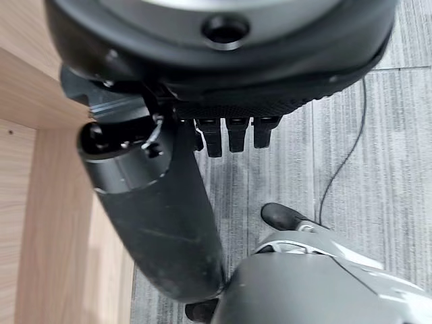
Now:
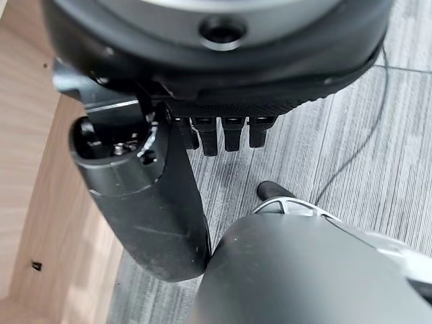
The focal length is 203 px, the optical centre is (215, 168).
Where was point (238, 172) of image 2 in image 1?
[237, 200]
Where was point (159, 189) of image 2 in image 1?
on the gripper
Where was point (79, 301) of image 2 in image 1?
out of view
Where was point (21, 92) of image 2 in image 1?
out of view
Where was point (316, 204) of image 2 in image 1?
[322, 217]
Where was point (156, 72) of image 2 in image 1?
on the gripper
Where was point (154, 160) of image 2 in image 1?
on the gripper
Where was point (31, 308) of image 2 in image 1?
out of view
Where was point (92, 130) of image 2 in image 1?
on the gripper
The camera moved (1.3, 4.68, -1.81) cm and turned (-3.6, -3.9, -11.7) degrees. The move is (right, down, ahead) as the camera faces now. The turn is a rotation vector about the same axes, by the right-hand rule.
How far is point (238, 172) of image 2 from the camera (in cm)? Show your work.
Same point in image 1: (237, 200)
Lens distortion: small
Corrected for the turn = (237, 200) rotated by (3.6, 3.9, 11.7) degrees = (245, 193)
Parallax in y = 193 - 172 = 21 px
Pixels from centre = 193 - 168 = 25 px
Depth = (focal length * move down - pixels from centre * move ahead) / parallax = (203 * 4.68 - 25 * (-1.81)) / 21 = (950.04 - (-45.25)) / 21 = 995.29 / 21 = 47.4 cm
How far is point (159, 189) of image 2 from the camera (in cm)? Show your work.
Same point in image 1: it moves with the camera, so can't triangulate
Depth by eye ~ 5.7 cm
